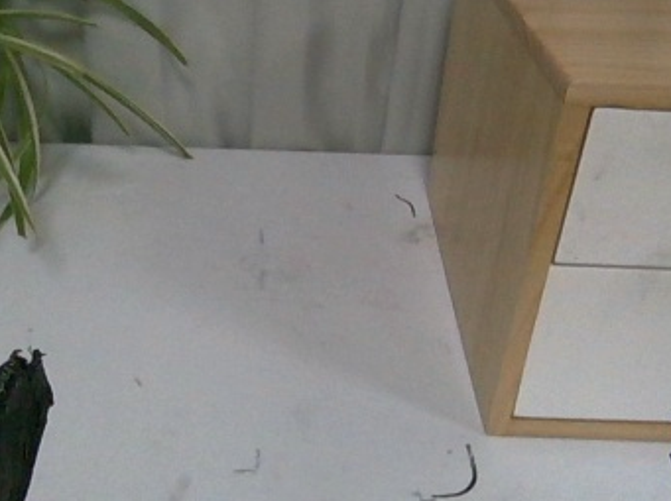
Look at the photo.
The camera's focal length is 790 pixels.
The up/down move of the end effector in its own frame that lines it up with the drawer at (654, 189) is 3.9 in down.
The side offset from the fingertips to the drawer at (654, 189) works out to 6.2 in to the right.
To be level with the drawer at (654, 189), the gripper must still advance 8.7 in.
